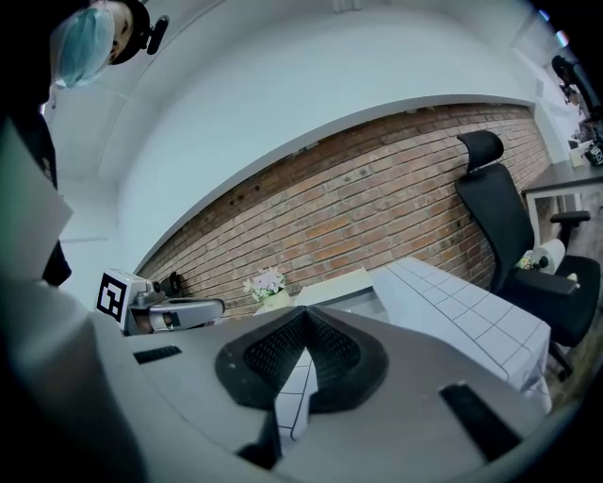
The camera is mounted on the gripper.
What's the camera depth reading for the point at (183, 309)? Approx. 0.143 metres.
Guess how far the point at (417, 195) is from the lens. Approx. 0.564 metres.
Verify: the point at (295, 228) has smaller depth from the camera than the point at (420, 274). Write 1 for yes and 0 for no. 0
